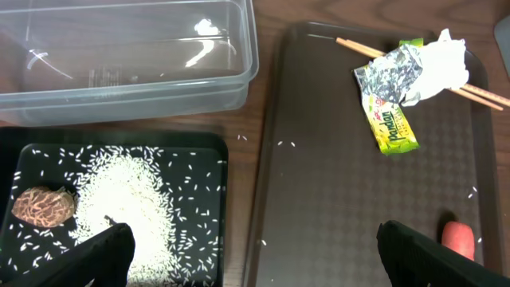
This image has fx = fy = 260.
The side-to-side move that centers the gripper on the foil wrapper is seven inches to the right.
Measured against the claw, the black tray at (x=335, y=187) lies right.
Depth-wise, along the approach, the black tray at (x=335, y=187) lies in front of the fingers by eight inches.
The fingertips would come level with the foil wrapper after a forward move of ten inches.
